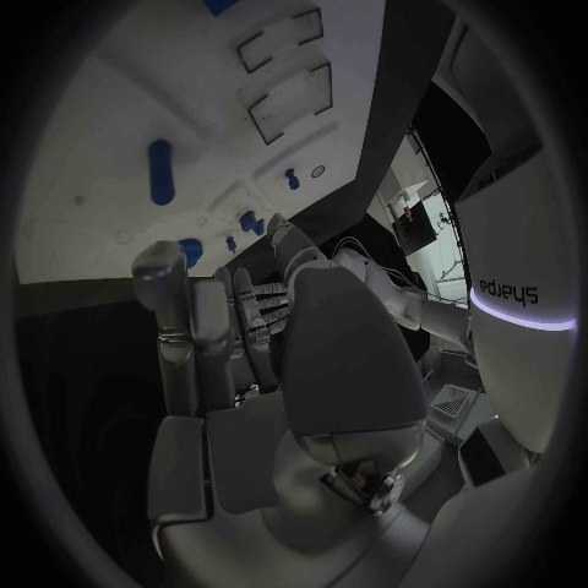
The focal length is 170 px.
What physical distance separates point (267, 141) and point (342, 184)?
0.223 metres

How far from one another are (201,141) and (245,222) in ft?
0.418

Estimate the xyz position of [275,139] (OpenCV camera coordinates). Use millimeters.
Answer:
(-13, -107, 119)

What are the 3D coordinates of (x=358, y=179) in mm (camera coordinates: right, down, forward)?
(143, -192, 300)

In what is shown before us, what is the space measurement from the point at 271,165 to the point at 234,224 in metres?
0.103

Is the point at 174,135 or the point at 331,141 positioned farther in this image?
the point at 331,141

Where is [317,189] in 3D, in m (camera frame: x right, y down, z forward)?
(0.048, -0.146, 0.265)

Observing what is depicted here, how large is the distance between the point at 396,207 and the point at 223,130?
5.961ft

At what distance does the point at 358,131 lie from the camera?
169 millimetres

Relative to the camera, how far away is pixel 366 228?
1.315m

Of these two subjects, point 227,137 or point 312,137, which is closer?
point 227,137

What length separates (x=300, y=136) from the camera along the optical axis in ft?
0.480

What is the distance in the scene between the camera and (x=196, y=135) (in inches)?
3.53

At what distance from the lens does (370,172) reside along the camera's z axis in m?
0.290

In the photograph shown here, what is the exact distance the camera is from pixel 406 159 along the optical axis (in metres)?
1.212

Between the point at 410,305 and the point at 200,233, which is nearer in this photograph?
the point at 200,233

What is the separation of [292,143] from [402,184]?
62.57 inches

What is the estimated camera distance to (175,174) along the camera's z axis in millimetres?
109

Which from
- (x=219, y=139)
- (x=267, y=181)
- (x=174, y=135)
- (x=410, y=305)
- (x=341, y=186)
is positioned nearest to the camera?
(x=174, y=135)

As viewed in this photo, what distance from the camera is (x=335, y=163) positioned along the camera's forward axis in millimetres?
215

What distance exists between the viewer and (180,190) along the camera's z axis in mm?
127

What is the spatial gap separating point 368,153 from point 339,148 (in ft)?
0.263

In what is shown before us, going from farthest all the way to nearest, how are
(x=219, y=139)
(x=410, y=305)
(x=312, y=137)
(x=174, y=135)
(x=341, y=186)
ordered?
(x=410, y=305) → (x=341, y=186) → (x=312, y=137) → (x=219, y=139) → (x=174, y=135)
